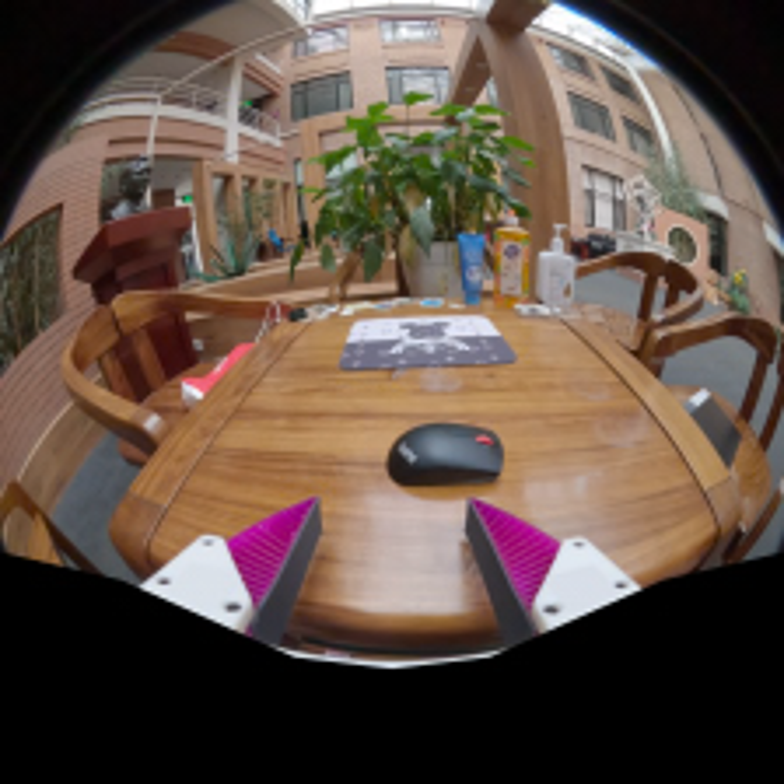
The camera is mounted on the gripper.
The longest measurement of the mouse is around 9.1 cm.
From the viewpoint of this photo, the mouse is 23.5 cm away.
